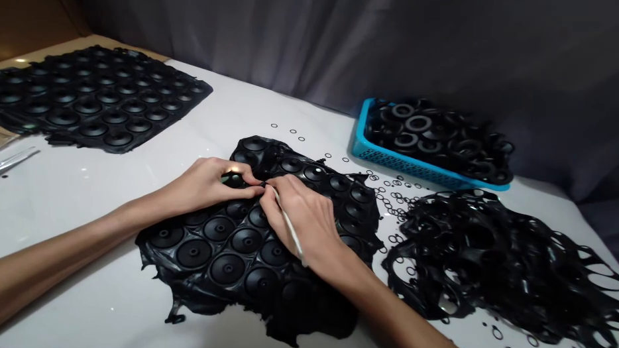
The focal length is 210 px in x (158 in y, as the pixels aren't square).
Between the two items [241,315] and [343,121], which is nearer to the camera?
[241,315]

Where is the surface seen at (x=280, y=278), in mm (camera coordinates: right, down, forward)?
(-33, 158, 238)

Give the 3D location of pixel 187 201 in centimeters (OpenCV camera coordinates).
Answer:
(-12.5, 3.8, 19.3)

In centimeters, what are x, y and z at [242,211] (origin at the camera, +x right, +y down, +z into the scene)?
(-8.3, 6.2, 24.6)

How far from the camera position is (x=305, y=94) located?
47.4 centimetres

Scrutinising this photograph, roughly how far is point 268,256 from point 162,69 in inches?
19.94

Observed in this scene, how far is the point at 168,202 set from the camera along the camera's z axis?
18.2 cm

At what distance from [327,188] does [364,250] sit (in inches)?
4.74

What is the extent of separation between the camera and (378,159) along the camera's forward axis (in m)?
0.41

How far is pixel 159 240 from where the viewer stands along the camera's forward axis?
0.21m

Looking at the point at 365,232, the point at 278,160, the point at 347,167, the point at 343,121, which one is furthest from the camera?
the point at 343,121

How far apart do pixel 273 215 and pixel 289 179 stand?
58 millimetres

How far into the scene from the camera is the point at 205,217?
24.3cm

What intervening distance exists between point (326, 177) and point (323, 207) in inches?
5.02

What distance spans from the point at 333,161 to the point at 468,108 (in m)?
0.28

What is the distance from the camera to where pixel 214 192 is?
0.22 m

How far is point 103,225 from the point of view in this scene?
6.03 inches

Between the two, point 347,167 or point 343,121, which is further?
point 343,121

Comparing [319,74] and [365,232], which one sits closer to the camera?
[365,232]

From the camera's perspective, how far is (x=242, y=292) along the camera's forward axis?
216 millimetres

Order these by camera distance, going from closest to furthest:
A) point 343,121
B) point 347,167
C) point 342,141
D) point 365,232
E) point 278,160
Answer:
point 365,232
point 278,160
point 347,167
point 342,141
point 343,121

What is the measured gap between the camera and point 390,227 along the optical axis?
13.89 inches

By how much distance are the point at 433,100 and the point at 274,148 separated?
335mm
